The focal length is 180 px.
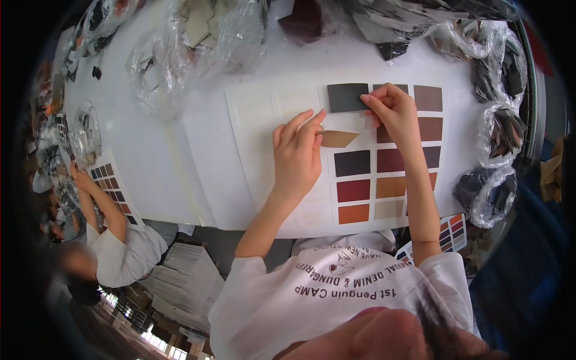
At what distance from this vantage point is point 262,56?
0.851 ft

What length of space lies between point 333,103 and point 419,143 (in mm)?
150

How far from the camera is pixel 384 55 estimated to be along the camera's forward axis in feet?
0.756

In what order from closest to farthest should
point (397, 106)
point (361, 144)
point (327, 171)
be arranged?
point (397, 106) → point (361, 144) → point (327, 171)

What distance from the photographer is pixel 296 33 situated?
0.755 feet

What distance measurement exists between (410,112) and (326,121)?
0.465 ft

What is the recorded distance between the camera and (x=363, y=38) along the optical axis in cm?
22.3

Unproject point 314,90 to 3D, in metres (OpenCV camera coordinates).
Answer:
(0.031, -0.152, 0.282)

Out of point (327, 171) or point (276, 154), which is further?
point (327, 171)

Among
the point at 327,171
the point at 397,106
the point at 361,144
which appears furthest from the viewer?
the point at 327,171

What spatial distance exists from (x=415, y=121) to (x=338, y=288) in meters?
0.274

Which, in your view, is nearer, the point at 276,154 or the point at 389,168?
the point at 276,154

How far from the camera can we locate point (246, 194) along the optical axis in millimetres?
393

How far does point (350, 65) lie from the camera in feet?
0.833

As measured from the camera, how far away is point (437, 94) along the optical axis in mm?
244

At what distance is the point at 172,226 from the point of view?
80.4 cm

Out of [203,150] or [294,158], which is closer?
[294,158]

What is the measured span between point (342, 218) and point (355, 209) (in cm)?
3.6

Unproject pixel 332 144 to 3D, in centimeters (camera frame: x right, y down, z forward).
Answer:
(5.5, -5.4, 26.7)

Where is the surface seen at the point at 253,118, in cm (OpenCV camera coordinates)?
(-7.7, -11.2, 31.5)

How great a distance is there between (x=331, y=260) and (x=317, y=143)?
0.644ft

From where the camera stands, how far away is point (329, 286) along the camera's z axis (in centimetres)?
24.2

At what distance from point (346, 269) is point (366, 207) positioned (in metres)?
0.149
